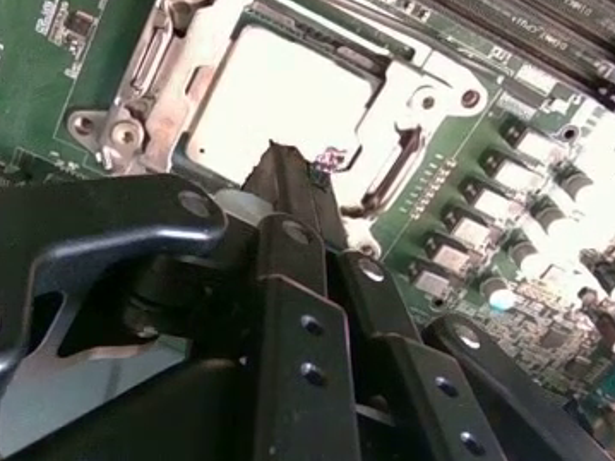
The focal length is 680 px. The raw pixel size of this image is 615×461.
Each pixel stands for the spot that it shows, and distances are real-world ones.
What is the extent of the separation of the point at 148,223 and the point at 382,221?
122 mm

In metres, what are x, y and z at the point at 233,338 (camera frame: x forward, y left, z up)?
(0.099, 0.011, -0.016)

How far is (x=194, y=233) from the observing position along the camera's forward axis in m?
0.105

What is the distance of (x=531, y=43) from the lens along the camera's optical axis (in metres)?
0.188

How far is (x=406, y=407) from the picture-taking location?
9.0cm

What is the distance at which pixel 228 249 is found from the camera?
4.51 inches

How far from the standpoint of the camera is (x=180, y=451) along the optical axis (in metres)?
0.072

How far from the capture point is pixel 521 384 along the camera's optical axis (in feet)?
0.373

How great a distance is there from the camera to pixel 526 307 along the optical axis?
232 mm

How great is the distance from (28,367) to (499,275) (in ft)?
0.553

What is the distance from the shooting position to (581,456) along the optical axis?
10.2cm

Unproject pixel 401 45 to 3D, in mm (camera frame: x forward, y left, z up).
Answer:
(185, -25, 50)

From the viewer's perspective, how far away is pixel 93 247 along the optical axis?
9.0 cm

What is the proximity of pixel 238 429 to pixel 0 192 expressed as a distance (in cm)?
4.5

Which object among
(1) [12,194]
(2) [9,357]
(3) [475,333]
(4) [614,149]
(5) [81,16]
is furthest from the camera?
(4) [614,149]

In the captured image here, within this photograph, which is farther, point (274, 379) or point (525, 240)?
point (525, 240)

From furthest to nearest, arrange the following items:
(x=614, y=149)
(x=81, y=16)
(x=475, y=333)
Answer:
(x=614, y=149), (x=81, y=16), (x=475, y=333)

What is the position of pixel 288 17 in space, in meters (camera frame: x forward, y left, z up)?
(0.177, 0.005, 0.055)

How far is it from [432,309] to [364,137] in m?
0.070

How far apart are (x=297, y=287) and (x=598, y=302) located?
16.6 centimetres

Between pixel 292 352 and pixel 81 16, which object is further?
pixel 81 16

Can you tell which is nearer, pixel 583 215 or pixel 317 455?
pixel 317 455
